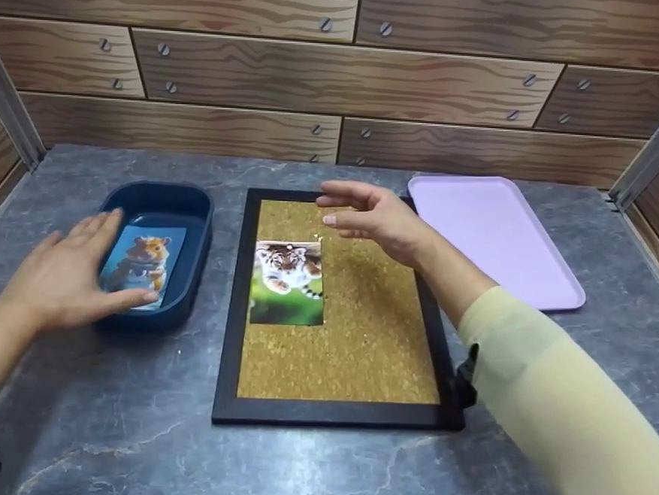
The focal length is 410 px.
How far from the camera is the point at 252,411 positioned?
0.481 m

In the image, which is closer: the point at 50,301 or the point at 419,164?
the point at 50,301

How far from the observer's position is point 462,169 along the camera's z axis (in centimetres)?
84.1

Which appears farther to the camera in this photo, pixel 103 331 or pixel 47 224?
pixel 47 224

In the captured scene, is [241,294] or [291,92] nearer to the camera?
[241,294]

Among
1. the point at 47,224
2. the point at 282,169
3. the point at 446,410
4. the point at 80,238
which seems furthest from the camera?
the point at 282,169

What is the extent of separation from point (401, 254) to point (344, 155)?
37.9 centimetres

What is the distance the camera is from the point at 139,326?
0.541 metres

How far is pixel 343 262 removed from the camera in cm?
64.2

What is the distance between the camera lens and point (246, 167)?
786 mm

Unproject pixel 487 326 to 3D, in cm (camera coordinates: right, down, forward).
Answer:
(15.1, 7.6, 40.0)

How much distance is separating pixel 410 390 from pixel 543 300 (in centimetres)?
27.2

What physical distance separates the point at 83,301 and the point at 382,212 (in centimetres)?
34.4

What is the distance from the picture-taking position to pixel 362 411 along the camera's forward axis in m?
0.500

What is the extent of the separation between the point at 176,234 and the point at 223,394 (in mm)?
282

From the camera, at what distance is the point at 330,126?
761 millimetres

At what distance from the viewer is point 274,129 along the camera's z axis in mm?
770

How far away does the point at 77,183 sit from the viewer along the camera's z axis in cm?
71.5

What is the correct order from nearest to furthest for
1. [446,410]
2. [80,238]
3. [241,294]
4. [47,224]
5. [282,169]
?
[80,238] → [446,410] → [241,294] → [47,224] → [282,169]

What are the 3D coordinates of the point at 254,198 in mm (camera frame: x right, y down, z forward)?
(-132, -85, 706)

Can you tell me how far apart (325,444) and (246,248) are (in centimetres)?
30.4

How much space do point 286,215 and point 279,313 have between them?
0.640ft

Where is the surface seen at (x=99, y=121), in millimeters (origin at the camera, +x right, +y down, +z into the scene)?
(-430, -235, 743)
